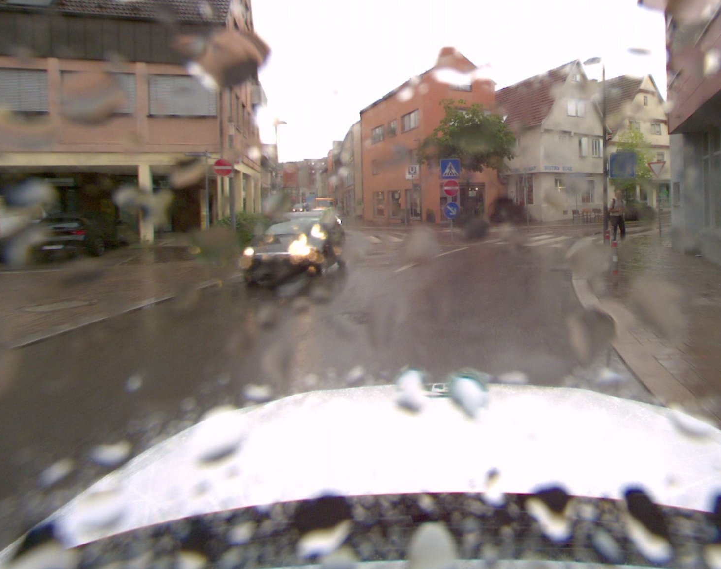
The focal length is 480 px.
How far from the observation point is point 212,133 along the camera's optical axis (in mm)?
18621

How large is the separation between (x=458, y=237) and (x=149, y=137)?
485 inches

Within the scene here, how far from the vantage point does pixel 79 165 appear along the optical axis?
60.7ft

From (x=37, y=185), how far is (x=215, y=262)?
11150 mm

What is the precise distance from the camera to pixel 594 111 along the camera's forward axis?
1254 inches

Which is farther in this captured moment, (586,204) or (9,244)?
(586,204)

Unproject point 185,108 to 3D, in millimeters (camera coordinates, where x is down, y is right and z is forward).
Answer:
(-6659, -6444, 18461)

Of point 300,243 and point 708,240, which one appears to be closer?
point 300,243

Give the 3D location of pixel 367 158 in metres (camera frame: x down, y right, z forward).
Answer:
(-11.84, 0.93, 44.10)

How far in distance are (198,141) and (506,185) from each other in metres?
24.0

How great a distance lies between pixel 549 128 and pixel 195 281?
26874 millimetres

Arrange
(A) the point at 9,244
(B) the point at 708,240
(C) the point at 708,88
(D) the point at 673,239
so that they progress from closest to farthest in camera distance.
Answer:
(C) the point at 708,88, (B) the point at 708,240, (D) the point at 673,239, (A) the point at 9,244

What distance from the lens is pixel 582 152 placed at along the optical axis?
32047mm

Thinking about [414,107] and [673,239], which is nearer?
[673,239]

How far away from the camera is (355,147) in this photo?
4949cm

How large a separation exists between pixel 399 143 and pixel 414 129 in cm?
302

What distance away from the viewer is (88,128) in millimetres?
18271

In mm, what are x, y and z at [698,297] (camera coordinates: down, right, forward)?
(235, 5172, 6650)

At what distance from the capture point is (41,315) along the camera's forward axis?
8.60m

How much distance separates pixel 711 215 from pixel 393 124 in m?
29.8

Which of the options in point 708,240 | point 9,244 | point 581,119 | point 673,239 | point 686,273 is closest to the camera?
point 686,273

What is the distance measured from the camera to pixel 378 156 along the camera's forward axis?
41.3 metres

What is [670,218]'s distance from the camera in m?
12.8
